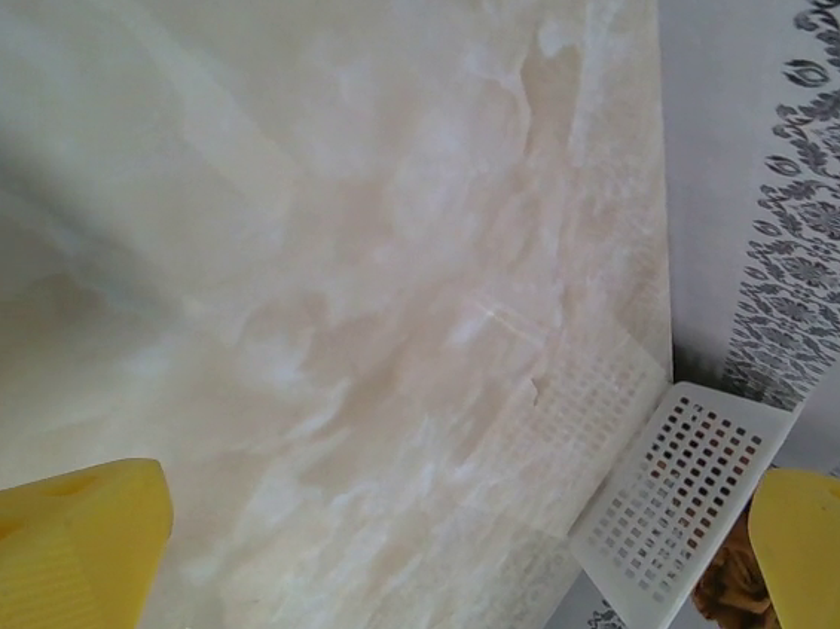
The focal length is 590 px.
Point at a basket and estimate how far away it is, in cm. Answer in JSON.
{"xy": [675, 497], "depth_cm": 50.6}
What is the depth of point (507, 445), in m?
0.287
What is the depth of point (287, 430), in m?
0.149
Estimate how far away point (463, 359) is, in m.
0.205
